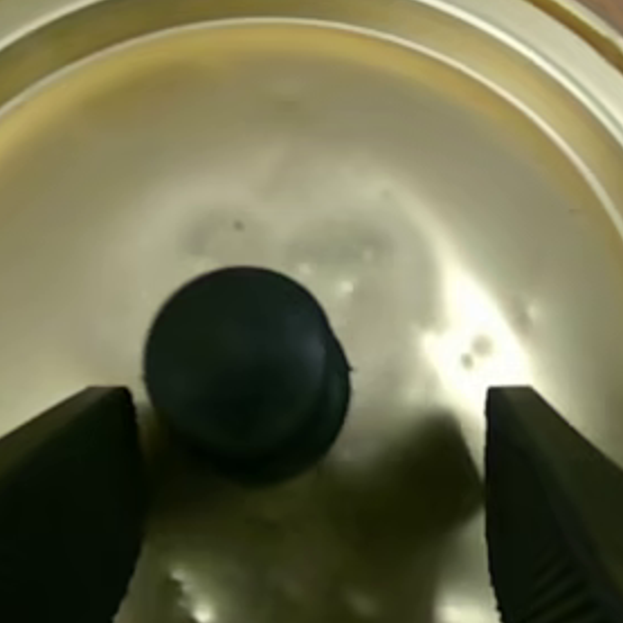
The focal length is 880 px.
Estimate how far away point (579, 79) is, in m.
0.14
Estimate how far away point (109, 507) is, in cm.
10.6
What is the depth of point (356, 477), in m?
0.12
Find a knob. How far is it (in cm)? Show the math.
Location: (248, 365)
Opposite edges: (161, 416), (334, 334)
Apparent span = √((334 - 161)² + (416 - 334)²) = 191 px
True span ≈ 2.2 cm
Distance = focal length × true span / apparent span = 880 × 2.2 / 191 = 10.1 cm
